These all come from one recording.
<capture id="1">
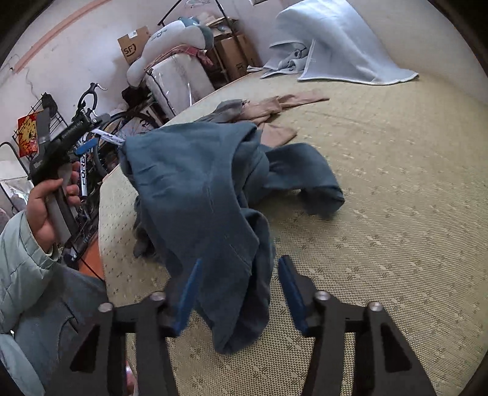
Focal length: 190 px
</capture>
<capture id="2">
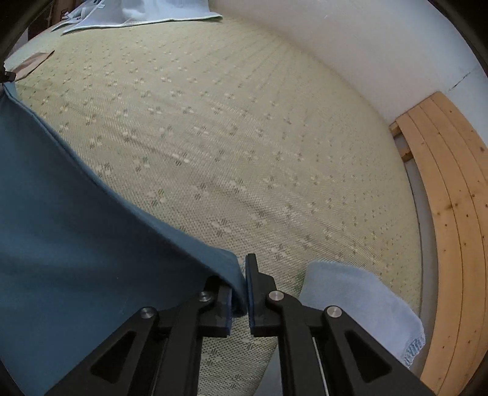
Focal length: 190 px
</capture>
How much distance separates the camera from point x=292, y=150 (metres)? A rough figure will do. It's roughly 0.24 metres from the lens.
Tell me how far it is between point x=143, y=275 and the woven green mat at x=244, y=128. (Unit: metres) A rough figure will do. About 0.20 metres, straight-line.
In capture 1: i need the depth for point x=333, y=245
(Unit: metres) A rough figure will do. About 0.19 metres.
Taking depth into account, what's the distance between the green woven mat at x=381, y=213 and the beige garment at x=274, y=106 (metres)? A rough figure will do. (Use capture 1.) Somewhere around 0.35 metres.
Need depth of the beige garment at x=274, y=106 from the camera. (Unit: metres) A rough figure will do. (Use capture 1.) It's about 0.40 metres away.
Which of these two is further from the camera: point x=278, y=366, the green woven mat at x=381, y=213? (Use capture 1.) The green woven mat at x=381, y=213 is further away.
